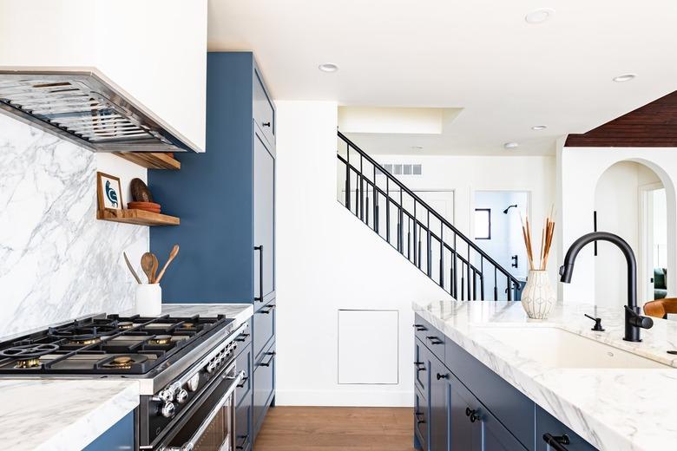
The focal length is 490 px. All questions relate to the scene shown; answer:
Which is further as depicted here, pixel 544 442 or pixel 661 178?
pixel 661 178

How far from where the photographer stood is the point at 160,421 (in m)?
1.29

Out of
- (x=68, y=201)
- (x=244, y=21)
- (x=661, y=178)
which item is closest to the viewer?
(x=68, y=201)

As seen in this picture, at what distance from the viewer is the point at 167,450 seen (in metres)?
1.32

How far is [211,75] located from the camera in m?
3.01

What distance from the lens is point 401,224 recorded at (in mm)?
4371

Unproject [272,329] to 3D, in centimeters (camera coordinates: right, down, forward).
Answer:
(-52, 82, 386)

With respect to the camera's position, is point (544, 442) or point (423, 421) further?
point (423, 421)

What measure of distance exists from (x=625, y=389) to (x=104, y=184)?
2.28 metres

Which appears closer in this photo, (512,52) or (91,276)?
(91,276)

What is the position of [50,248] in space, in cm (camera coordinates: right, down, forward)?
(-115, 9, 195)

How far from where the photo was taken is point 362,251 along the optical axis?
4.16 m

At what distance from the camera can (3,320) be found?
1.68 metres

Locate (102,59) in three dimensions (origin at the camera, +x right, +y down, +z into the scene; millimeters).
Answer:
(-623, -439, 1282)

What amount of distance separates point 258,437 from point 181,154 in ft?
6.48

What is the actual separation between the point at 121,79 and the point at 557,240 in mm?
5201

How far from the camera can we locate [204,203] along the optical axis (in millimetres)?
2994

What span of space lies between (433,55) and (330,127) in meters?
1.28

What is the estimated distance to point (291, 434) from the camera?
343 cm

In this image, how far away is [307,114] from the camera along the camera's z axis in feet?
13.6

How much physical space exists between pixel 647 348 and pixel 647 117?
4.40 m

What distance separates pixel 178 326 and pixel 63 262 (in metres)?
0.58

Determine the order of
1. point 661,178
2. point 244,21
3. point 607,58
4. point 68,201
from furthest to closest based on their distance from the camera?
point 661,178 > point 607,58 > point 244,21 > point 68,201
